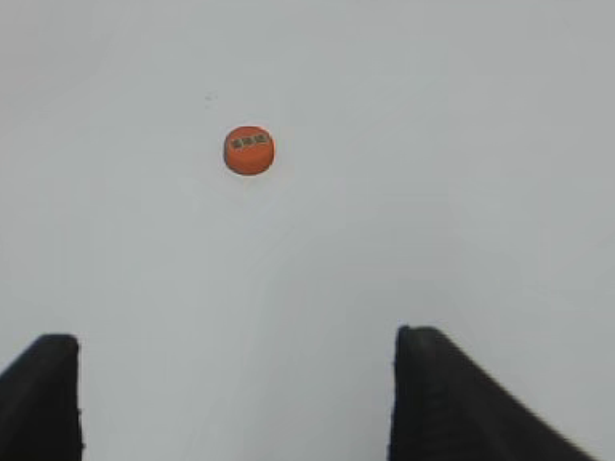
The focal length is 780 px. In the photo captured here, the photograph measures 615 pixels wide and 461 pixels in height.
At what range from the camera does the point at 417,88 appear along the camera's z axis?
493 mm

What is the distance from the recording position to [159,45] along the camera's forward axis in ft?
1.651

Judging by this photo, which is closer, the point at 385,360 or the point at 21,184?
the point at 385,360

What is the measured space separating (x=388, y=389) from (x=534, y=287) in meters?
0.098

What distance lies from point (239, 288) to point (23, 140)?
6.41 inches

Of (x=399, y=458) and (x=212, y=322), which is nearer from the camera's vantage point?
(x=399, y=458)

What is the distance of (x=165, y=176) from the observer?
43.9cm

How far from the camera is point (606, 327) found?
0.401m

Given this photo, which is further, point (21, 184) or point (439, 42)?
point (439, 42)

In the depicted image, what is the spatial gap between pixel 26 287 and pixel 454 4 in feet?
1.111

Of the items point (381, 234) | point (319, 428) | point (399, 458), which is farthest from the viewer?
point (381, 234)

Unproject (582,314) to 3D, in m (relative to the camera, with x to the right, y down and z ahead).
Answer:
(0.136, 0.042, 0.404)

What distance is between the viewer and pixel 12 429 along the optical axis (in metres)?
0.086

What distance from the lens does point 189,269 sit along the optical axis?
0.403 meters

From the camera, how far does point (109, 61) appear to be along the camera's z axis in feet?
1.613

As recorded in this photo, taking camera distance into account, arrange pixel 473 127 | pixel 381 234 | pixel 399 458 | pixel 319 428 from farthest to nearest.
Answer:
1. pixel 473 127
2. pixel 381 234
3. pixel 319 428
4. pixel 399 458

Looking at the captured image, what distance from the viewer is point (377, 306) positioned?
1.307 feet

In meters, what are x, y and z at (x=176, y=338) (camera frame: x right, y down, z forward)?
(-0.064, 0.053, 0.379)

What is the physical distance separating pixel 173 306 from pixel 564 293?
197mm

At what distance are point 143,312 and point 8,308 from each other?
0.067 metres

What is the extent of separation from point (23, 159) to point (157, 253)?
104 mm

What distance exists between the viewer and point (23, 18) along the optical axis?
512 millimetres

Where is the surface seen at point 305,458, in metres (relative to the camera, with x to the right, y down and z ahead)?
(-0.001, 0.101, 0.350)
